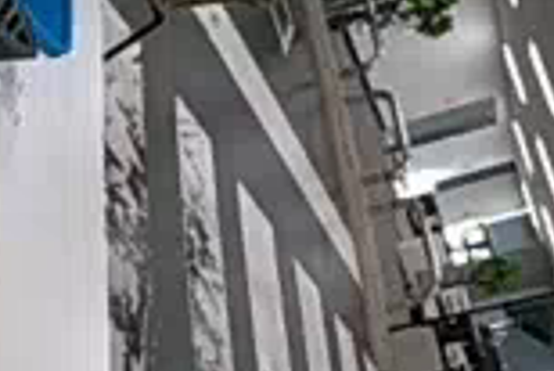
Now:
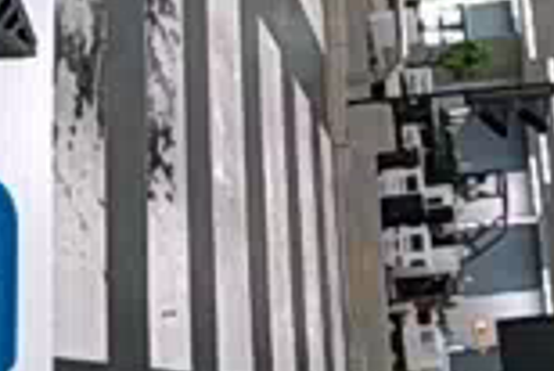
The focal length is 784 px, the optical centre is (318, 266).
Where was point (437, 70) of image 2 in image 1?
[471, 287]
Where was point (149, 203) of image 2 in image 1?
out of view
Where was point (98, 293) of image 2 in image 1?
out of view
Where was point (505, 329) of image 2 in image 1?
out of view
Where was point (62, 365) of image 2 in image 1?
out of view
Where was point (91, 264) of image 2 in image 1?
out of view
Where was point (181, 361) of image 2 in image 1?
out of view
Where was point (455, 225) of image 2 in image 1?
out of view
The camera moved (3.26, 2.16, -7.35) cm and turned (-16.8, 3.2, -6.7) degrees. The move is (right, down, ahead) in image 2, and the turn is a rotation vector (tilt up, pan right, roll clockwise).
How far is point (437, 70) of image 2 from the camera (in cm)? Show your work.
Same point in image 1: (471, 287)
Lens distortion: small
Without the rotation = (471, 287) rotated by (16.8, -3.2, 6.7) degrees = (440, 69)
Disparity in x = 440 - 437 = 3 px, too small to triangulate
Estimated depth ≈ 877.5 cm
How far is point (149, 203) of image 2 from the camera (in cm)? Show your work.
Same point in image 1: out of view, so can't triangulate
Estimated depth ≈ 288.6 cm
